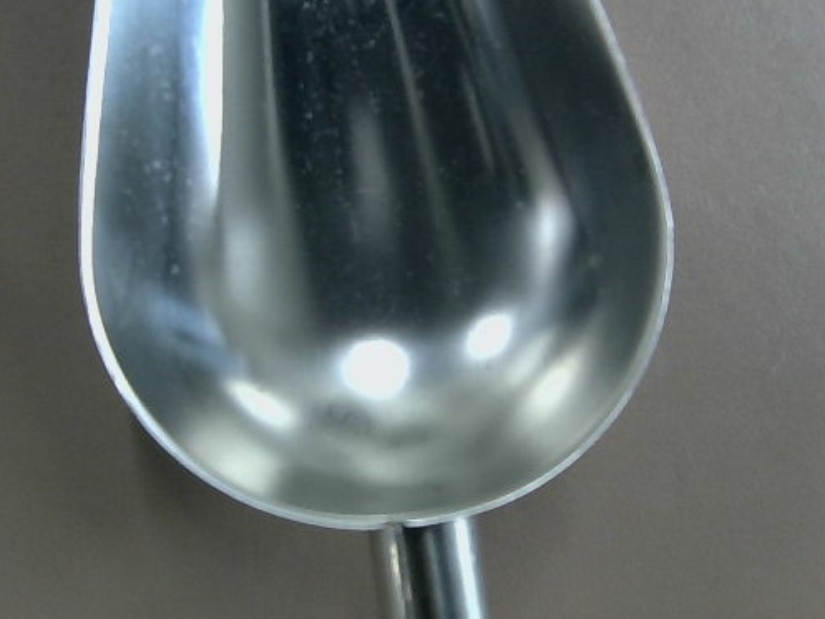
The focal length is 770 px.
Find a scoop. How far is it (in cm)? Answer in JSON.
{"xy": [377, 218], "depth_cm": 15.5}
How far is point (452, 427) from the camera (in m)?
0.148
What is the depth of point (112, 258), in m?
0.147
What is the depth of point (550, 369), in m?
0.151
